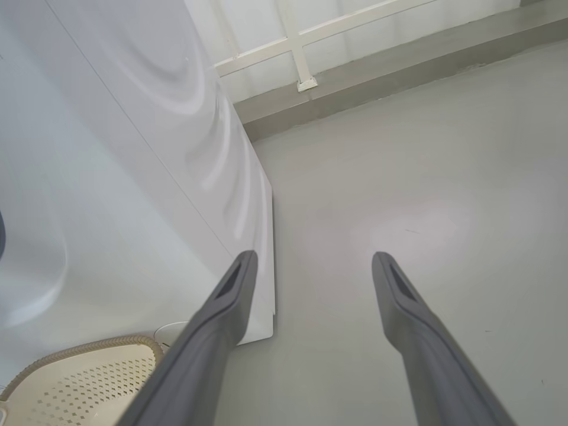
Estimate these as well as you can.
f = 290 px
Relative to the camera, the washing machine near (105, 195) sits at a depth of 0.272 m.
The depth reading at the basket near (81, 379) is 0.470 m.
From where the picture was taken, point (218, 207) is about 0.415 m away.
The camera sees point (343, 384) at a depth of 0.396 m.
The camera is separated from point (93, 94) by 0.247 m.
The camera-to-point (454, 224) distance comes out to 0.531 m.
